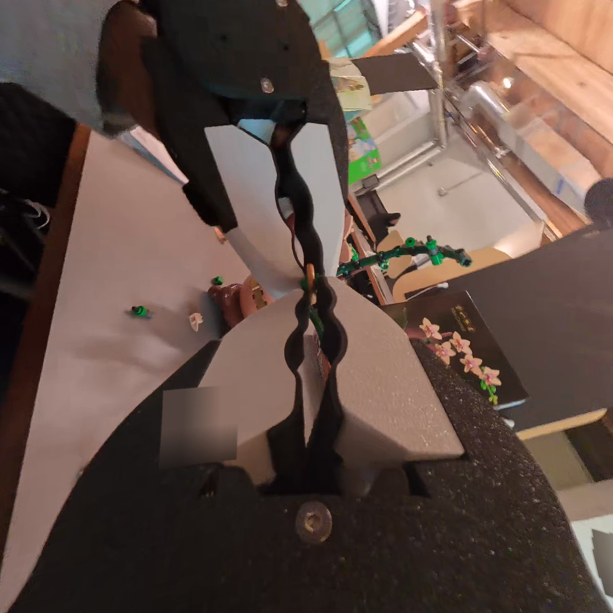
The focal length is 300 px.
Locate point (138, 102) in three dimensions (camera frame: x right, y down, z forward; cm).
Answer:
(-8.6, -10.5, 16.2)

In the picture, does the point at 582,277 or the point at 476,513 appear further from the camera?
the point at 582,277

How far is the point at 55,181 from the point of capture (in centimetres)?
25.1

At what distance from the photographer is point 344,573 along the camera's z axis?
4.3cm

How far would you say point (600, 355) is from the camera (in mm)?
464

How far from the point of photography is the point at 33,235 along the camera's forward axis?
31.64 inches

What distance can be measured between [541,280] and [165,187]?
62.6 centimetres

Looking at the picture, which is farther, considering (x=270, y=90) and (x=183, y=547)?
(x=270, y=90)

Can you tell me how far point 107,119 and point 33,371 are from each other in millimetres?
151

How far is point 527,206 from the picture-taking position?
455.2 cm

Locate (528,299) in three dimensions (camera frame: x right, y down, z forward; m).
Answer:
(0.400, -0.012, 0.533)

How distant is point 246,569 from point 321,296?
0.088 m

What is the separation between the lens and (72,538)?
0.168ft

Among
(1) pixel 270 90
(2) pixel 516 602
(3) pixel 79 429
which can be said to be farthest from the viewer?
(3) pixel 79 429

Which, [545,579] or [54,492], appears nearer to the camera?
[545,579]

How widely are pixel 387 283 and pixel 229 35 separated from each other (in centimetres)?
255.8

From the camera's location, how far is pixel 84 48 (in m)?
0.145

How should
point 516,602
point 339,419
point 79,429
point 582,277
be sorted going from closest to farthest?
point 516,602
point 339,419
point 79,429
point 582,277

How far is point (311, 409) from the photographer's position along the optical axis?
0.411 metres

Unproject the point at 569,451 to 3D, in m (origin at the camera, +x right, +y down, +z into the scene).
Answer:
(4.327, 2.385, 4.809)

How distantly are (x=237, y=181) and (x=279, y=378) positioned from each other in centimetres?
10.0

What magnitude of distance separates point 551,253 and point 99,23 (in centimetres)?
70.2

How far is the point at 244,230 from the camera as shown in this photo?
144mm
